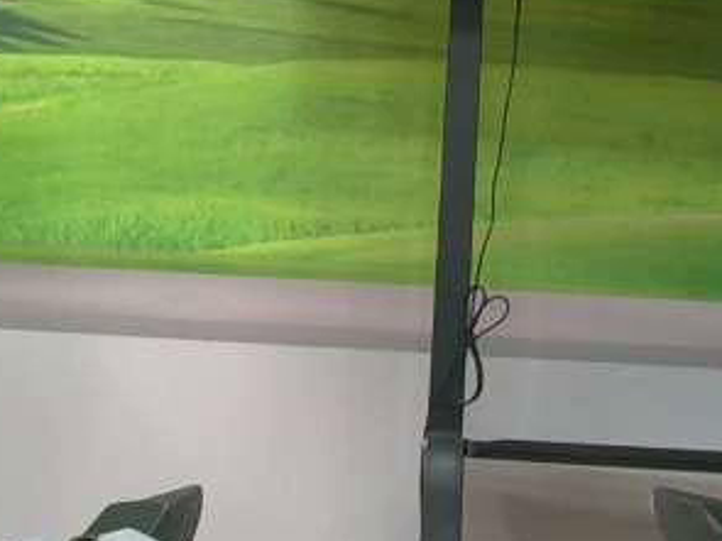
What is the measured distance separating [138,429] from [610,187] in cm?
67.7

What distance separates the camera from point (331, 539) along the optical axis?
1.176 meters

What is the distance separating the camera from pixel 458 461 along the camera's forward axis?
0.968m

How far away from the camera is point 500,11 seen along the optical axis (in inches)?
50.29

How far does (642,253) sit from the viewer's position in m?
1.221

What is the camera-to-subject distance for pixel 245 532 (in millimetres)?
1181

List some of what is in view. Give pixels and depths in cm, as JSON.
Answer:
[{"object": "TV stand", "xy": [456, 304], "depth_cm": 108.8}]

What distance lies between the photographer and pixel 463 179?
1.116m

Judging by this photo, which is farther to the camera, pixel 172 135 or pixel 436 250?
pixel 172 135

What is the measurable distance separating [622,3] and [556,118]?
7.35 inches

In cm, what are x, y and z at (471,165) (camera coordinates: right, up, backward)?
(12.9, 12.3, -112.4)

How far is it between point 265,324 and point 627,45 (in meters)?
0.603

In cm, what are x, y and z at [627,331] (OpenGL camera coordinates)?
(33.8, -7.8, -120.6)

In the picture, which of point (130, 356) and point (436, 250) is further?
point (130, 356)

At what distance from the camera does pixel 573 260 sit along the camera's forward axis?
1.222 metres

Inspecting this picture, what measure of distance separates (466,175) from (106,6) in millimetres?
557

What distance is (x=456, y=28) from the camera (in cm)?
114.8

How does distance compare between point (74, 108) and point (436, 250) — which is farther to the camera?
point (74, 108)
